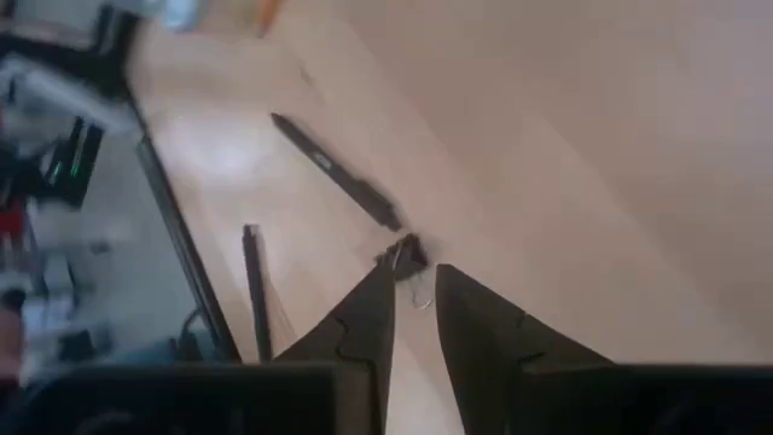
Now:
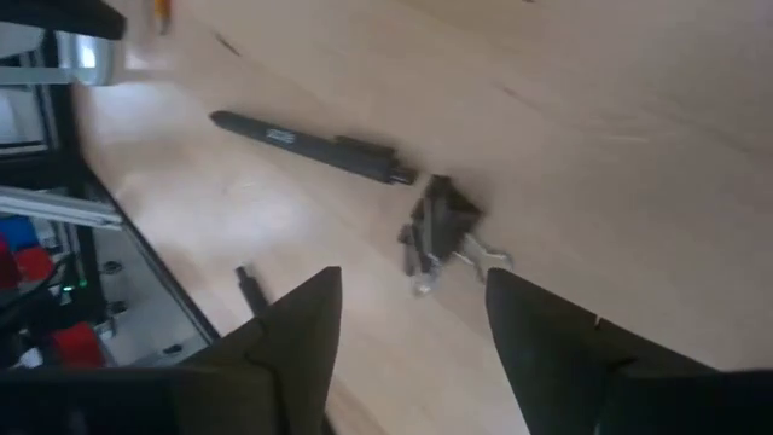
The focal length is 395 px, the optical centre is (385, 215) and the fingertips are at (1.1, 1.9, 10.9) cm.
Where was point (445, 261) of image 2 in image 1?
[396, 283]
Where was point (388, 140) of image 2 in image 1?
[391, 198]
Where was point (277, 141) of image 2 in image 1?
[317, 162]
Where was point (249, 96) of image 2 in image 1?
[305, 114]
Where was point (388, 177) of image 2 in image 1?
[382, 221]
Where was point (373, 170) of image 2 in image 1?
[374, 211]
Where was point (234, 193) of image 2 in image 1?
[263, 171]
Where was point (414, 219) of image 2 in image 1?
[389, 251]
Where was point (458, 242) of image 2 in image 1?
[409, 276]
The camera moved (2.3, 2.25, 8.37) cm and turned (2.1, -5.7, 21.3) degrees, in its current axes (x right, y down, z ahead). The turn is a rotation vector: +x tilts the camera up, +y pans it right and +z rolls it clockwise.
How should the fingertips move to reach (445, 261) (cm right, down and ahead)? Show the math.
Match in image 1: (396, 283)
Lens distortion: small
With the camera's turn undone = (396, 283) rotated by (-2.1, 5.7, -21.3) degrees = (462, 282)
Parallax in y = 282 - 261 = 21 px
Pixels from centre = 282 - 215 = 67 px
Depth = (focal length * move down - pixels from centre * move ahead) / parallax = (395 * 2.25 - 67 * 8.37) / 21 = (888.75 - 560.79) / 21 = 327.96 / 21 = 15.6 cm
Right of the camera = (x - centre x) * depth / focal length = (445 - 385) * 15.6 / 395 = 2.4 cm
Down from the camera = (y - centre y) * depth / focal length = (261 - 215) * 15.6 / 395 = 1.8 cm
From the fingertips = (right, down, depth) - fingertips = (2.4, 1.8, 15.6) - (1.1, 1.9, 10.9) = (1.3, -0.1, 4.7) cm
Between the fingers? no
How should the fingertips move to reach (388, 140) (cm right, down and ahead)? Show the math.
Match in image 1: (391, 198)
Lens distortion: small
With the camera's turn undone = (391, 198) rotated by (-2.1, 5.7, -21.3) degrees = (426, 204)
Parallax in y = 204 - 140 = 64 px
Pixels from centre = 204 - 215 = -11 px
Depth = (focal length * move down - pixels from centre * move ahead) / parallax = (395 * 2.25 - (-11) * 8.37) / 64 = (888.75 - (-92.07)) / 64 = 980.82 / 64 = 15.3 cm
Right of the camera = (x - centre x) * depth / focal length = (388 - 385) * 15.3 / 395 = 0.1 cm
Down from the camera = (y - centre y) * depth / focal length = (140 - 215) * 15.3 / 395 = -2.9 cm
From the fingertips = (right, down, depth) - fingertips = (0.1, -2.9, 15.3) - (1.1, 1.9, 10.9) = (-1.0, -4.8, 4.4) cm
Between the fingers? no
